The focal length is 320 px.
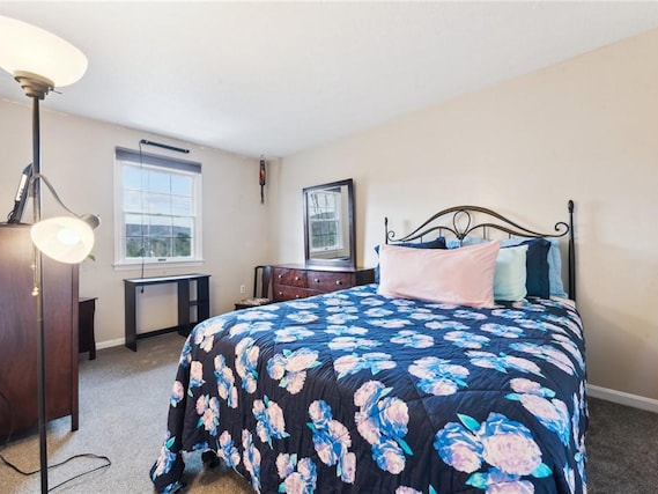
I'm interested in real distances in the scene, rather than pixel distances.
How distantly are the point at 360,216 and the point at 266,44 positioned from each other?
194cm

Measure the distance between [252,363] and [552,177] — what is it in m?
2.39

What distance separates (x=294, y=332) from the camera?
4.42 feet

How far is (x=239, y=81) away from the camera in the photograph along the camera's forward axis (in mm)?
2486

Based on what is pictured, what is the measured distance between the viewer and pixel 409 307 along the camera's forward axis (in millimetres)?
1843

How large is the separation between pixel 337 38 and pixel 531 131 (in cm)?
159

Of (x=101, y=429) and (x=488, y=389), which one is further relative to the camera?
(x=101, y=429)

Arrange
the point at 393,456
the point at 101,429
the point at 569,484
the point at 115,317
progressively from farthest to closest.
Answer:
the point at 115,317
the point at 101,429
the point at 393,456
the point at 569,484

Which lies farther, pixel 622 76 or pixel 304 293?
pixel 304 293

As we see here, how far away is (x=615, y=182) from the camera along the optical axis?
2.04 meters

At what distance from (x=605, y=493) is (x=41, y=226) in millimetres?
2381

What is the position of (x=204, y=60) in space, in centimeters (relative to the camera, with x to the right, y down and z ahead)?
(-86, -129, 220)

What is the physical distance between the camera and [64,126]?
3.07 metres

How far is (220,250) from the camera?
4.30m

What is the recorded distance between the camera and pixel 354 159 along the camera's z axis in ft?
11.9

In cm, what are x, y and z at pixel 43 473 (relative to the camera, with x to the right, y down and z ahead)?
(-104, 82, 117)

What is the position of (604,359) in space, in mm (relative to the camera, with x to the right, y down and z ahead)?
(1840, 750, 2100)

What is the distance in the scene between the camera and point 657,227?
6.27ft

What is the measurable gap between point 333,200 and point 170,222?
2.00m

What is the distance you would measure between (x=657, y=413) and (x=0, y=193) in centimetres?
509

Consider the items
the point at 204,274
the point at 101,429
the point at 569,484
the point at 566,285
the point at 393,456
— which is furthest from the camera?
the point at 204,274

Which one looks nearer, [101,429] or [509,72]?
[101,429]

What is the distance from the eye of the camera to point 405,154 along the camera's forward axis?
10.4ft
